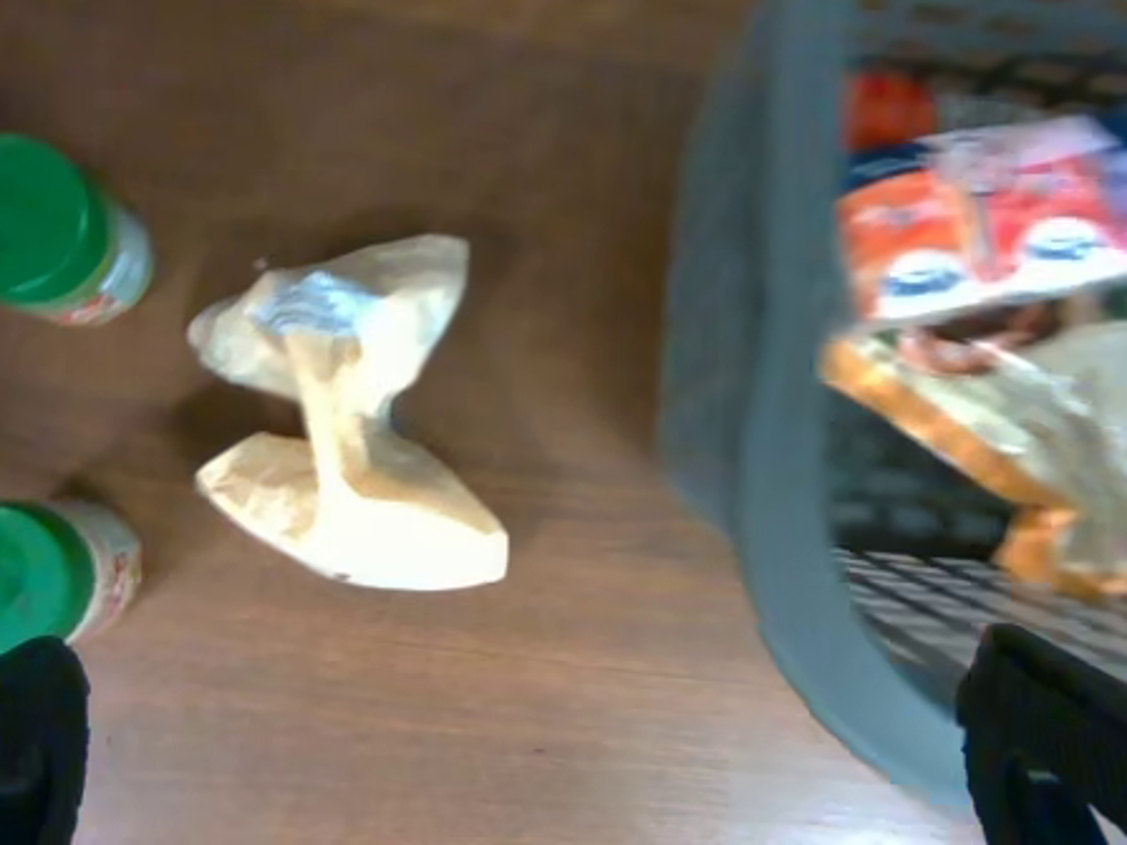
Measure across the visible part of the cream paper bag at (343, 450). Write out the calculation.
True span ≈ 14.8 cm
Opposite edges: (318, 268), (362, 583)
Span in pixels = √((362 - 318)² + (583 - 268)²) = 318 px
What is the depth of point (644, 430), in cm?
44.6
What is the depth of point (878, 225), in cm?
32.5
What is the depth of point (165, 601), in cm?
40.4
